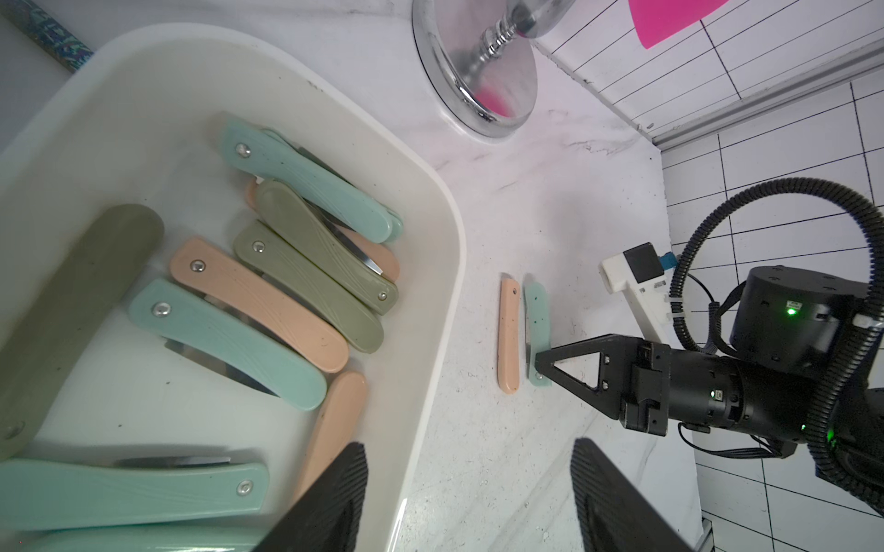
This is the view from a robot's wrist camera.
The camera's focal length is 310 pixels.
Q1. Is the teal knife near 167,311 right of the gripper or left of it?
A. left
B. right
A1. A. left

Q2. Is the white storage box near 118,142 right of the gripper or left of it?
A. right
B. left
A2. B. left

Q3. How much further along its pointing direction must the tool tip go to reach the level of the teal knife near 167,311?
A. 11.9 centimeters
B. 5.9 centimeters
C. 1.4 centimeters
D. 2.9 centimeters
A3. B. 5.9 centimeters

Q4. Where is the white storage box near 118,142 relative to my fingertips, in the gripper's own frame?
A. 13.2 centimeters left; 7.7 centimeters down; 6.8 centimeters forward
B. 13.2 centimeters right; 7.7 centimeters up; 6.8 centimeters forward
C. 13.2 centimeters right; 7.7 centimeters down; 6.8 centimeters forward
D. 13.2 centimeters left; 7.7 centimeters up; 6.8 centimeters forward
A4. D. 13.2 centimeters left; 7.7 centimeters up; 6.8 centimeters forward

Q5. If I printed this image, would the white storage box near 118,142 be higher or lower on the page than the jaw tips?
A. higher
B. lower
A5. A. higher

